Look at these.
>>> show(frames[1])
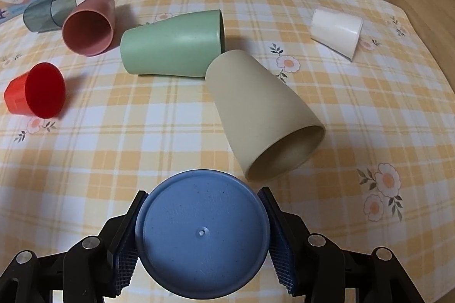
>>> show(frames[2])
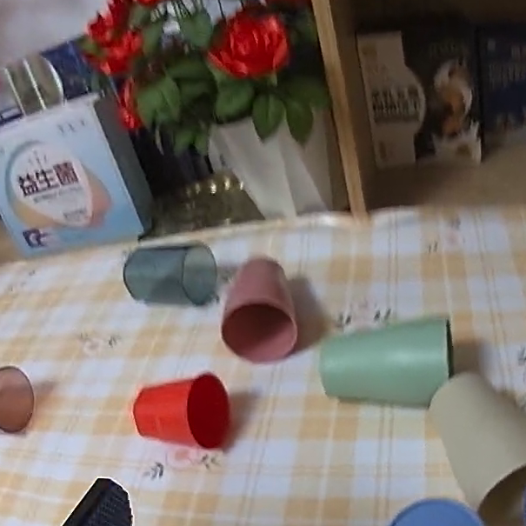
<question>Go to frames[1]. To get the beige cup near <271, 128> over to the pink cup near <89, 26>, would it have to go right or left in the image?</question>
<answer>left</answer>
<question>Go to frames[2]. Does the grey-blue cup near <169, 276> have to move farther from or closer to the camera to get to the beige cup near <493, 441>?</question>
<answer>closer</answer>
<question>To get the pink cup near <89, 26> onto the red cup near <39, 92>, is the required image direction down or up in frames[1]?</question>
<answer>down</answer>
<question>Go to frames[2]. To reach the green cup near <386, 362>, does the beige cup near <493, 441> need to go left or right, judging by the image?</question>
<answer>left</answer>
